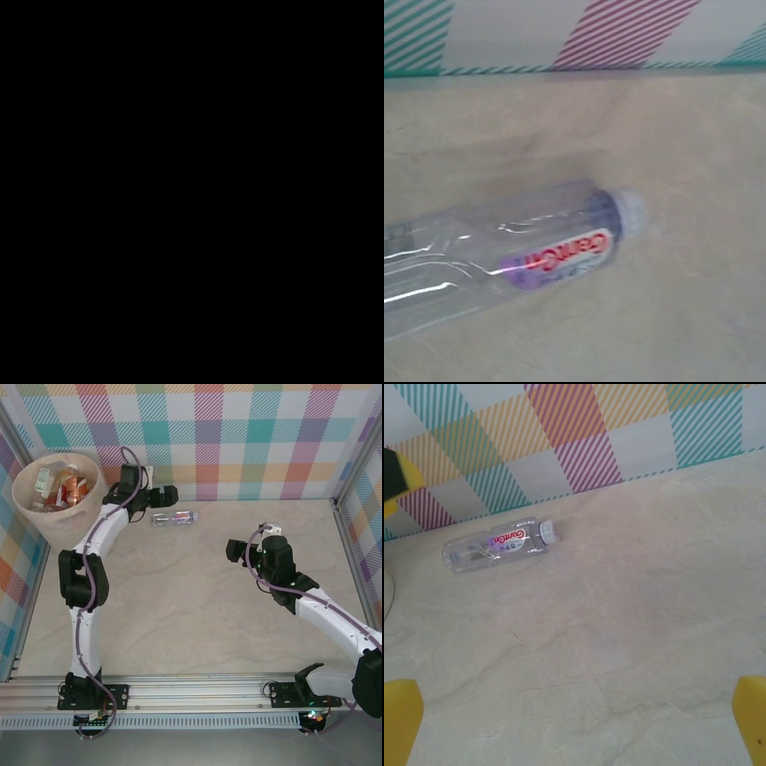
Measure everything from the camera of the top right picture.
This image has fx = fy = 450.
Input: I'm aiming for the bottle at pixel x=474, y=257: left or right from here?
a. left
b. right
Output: a.
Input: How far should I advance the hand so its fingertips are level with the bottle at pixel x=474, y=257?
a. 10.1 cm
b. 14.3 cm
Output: a.
